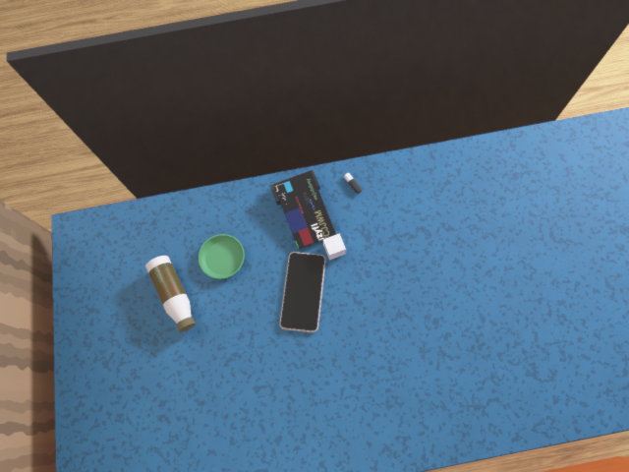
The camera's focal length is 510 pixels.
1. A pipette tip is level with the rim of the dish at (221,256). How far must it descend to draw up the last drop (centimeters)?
1.1 centimeters.
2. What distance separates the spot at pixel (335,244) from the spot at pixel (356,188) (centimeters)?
12.7 centimeters.
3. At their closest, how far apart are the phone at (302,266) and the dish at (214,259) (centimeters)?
8.0 centimeters.
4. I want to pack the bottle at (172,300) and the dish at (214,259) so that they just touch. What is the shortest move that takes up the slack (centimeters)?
4.3 centimeters.
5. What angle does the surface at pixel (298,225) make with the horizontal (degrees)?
11 deg.
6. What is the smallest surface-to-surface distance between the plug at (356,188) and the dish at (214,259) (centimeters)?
23.5 centimeters.
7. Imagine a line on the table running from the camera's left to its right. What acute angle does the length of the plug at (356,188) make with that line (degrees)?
56 deg.
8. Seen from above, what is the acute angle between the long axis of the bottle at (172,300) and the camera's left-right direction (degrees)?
61 deg.
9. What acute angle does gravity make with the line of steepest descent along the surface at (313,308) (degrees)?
90 deg.
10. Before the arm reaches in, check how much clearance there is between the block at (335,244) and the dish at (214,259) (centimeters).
14.7 centimeters.
